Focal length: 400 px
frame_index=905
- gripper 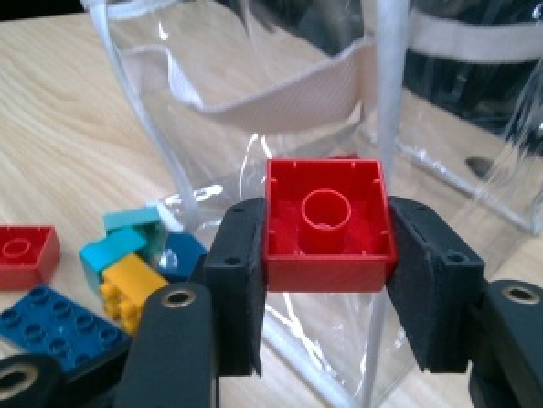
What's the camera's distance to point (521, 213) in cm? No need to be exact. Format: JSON {"estimate_cm": 34}
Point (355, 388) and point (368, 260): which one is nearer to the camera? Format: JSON {"estimate": "point (368, 260)"}
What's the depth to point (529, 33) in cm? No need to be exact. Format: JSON {"estimate_cm": 26}
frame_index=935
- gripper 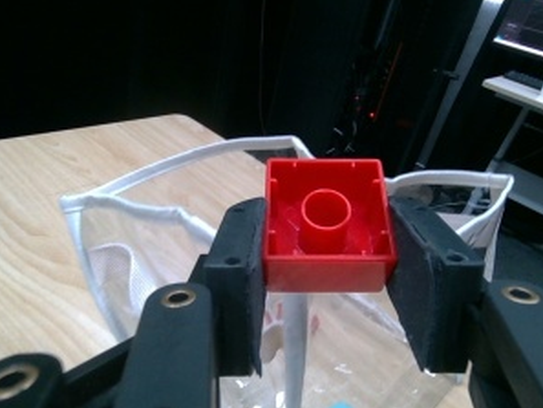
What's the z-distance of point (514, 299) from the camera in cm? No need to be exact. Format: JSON {"estimate_cm": 6}
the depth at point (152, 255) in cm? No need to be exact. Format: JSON {"estimate_cm": 26}
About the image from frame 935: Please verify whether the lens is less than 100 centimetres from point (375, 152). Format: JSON {"estimate": false}
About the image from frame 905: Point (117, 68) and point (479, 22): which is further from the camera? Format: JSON {"estimate": "point (479, 22)"}
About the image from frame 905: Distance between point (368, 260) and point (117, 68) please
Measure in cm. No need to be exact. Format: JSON {"estimate_cm": 19}
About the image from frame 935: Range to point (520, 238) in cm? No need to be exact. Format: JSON {"estimate_cm": 193}
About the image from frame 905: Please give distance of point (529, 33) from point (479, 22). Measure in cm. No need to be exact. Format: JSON {"estimate_cm": 3}
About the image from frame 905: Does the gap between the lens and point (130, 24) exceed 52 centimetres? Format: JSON {"estimate": false}
